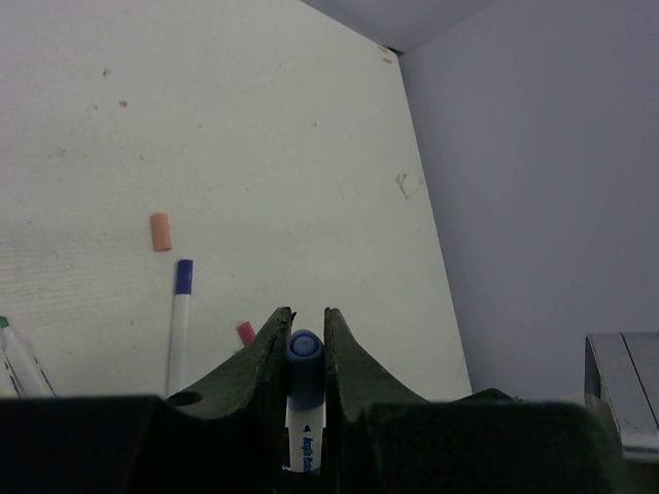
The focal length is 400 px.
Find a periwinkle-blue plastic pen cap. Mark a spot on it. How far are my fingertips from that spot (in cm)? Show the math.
Where the fingertips would meet: at (313, 316), depth ≈ 14.8 cm
Periwinkle-blue plastic pen cap: at (305, 352), depth ≈ 12.7 cm
Forward = object depth - fingertip depth = 12.7 - 14.8 = -2.1 cm
Right of the fingertips ≈ -0.2 cm
Down from the fingertips ≈ 0.8 cm
Distance = √(forward² + right² + down²) = √((-2.1)² + (-0.2)² + 0.8²) = 2.3 cm
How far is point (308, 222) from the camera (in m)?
0.479
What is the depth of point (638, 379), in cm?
11.3
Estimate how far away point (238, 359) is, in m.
0.096
